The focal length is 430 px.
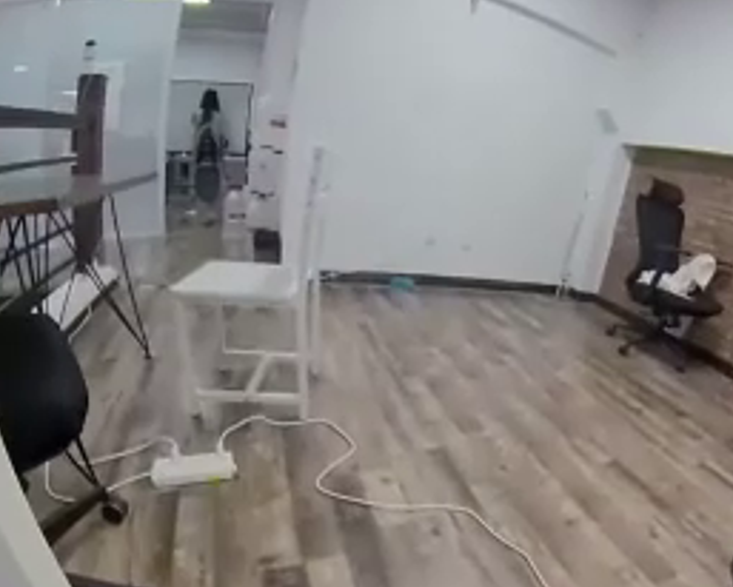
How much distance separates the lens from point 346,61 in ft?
9.167

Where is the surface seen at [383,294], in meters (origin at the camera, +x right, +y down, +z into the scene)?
(0.109, 0.006, 2.965)

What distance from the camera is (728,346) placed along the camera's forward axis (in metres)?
2.114

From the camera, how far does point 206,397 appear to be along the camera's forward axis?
57.09 inches

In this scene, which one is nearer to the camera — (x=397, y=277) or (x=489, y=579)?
(x=489, y=579)

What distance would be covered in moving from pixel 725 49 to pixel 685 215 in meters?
1.233

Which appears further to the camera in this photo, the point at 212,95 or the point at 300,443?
the point at 212,95

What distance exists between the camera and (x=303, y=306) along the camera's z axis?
137.1 centimetres

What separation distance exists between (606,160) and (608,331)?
1529 mm

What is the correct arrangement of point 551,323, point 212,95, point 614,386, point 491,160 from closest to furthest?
point 614,386 → point 551,323 → point 491,160 → point 212,95

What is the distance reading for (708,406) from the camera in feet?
5.457

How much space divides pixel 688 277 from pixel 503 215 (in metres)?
1.446

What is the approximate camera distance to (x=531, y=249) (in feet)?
11.082

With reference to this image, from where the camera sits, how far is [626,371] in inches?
79.46

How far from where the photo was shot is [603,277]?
3.386 meters

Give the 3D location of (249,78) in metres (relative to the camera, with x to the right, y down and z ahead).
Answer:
(-1.323, -2.302, 4.891)

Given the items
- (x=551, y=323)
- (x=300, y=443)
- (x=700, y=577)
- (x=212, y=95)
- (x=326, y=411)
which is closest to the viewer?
(x=700, y=577)

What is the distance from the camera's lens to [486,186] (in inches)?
124.89

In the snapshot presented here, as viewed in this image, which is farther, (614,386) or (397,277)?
(397,277)

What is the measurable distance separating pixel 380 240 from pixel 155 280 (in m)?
1.506

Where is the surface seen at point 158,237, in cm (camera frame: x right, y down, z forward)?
(-200.1, -57.7, 442.7)

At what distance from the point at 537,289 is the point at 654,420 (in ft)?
6.793

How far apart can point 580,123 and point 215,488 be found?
11.251ft
